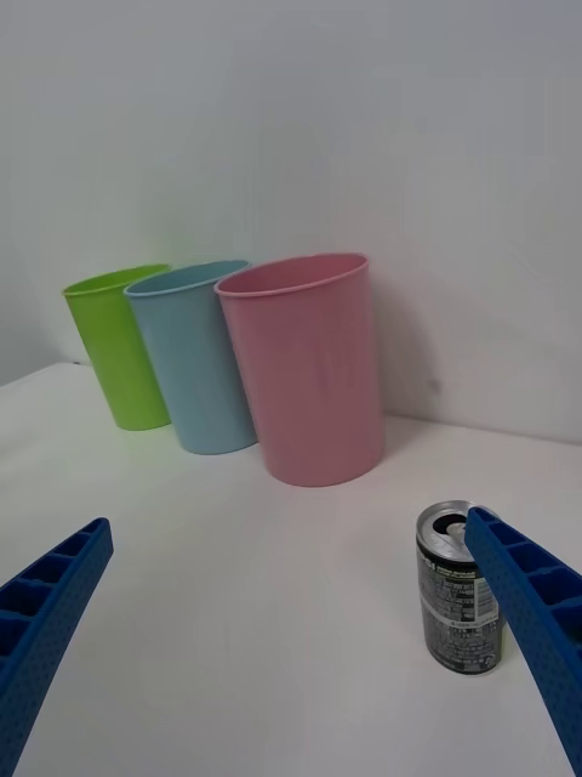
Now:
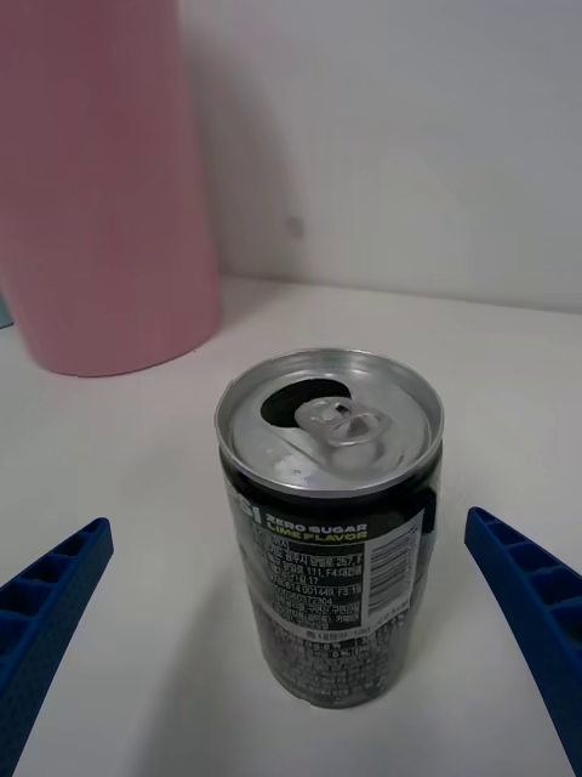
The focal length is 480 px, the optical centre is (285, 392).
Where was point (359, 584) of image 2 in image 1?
[472, 599]
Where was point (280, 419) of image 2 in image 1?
[441, 530]
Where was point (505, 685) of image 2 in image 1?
hidden
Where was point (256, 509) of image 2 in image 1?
[433, 564]
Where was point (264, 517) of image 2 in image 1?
[436, 567]
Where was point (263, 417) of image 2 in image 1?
[434, 528]
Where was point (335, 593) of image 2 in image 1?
[463, 602]
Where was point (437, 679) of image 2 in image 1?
[519, 668]
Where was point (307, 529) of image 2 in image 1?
[452, 572]
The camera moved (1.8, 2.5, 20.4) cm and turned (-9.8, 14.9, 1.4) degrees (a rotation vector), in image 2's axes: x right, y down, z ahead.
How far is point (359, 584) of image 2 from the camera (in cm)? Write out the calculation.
Same point in image 1: (472, 599)
Lens distortion: small
Corrected for the turn = (472, 599) rotated by (9.8, -14.9, -1.4) degrees = (336, 495)
Disparity in y = 495 - 584 = -89 px
Pixels from centre = 495 - 392 = 103 px
Depth = (focal length * move down - pixels from centre * move ahead) / disparity = (480 * 2.5 - 103 * 20.4) / (-89) = (1200 - 2101.2) / (-89) = -901.2 / (-89) = 10.1 cm
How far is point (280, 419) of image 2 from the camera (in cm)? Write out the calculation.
Same point in image 1: (441, 530)
Lens distortion: small
Corrected for the turn = (441, 530) rotated by (9.8, -14.9, -1.4) degrees = (310, 438)
Disparity in x = 310 - 280 = 30 px
Pixels from centre = 310 - 285 = 25 px
Depth = (focal length * move right - pixels from centre * move ahead) / disparity = (480 * 1.8 - 25 * 20.4) / 30 = (864 - 510) / 30 = 354 / 30 = 11.8 cm
